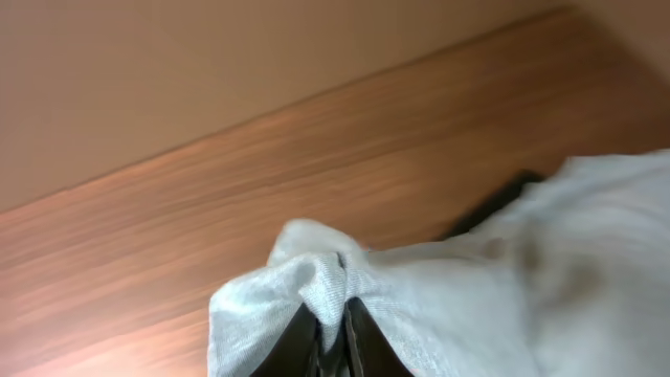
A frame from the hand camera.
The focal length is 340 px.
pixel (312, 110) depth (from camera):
0.465 metres.
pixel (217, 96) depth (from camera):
0.420 metres.
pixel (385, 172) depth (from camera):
0.400 metres.
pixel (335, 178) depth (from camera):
0.408 metres.
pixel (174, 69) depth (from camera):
0.370 metres.
